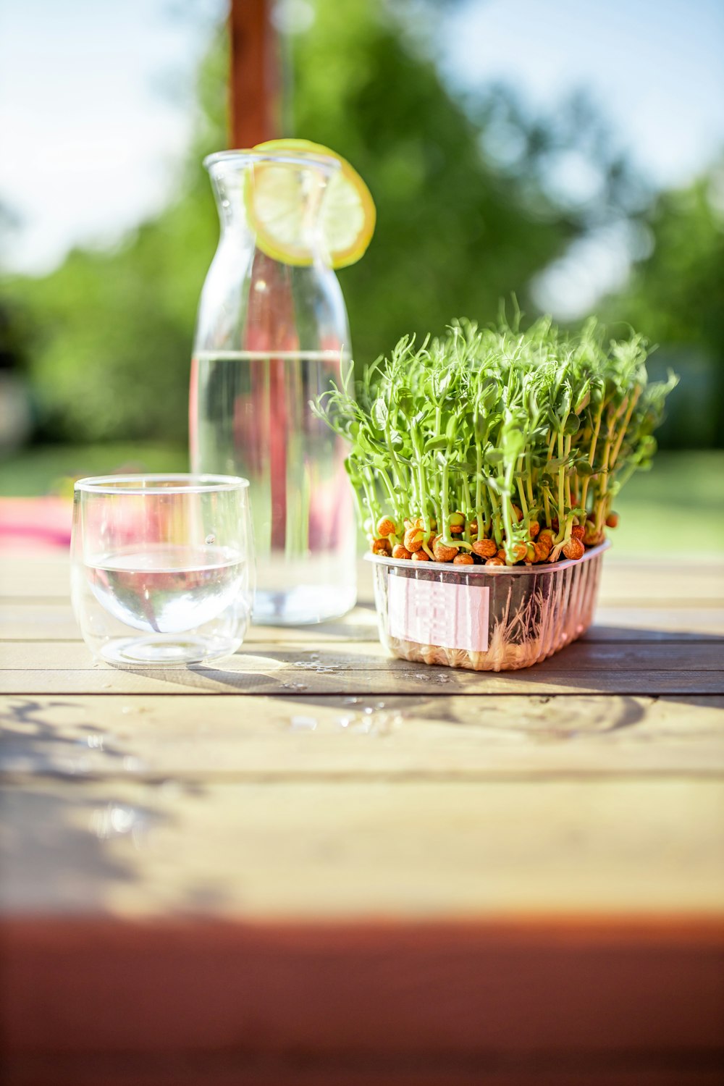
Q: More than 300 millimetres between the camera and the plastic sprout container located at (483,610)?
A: Yes
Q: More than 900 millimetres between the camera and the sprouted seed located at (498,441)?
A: No
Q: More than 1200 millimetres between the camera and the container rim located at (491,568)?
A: No
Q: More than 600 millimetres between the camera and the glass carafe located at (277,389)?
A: Yes
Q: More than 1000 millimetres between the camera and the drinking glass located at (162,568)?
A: No
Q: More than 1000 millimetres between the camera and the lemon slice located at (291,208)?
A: No
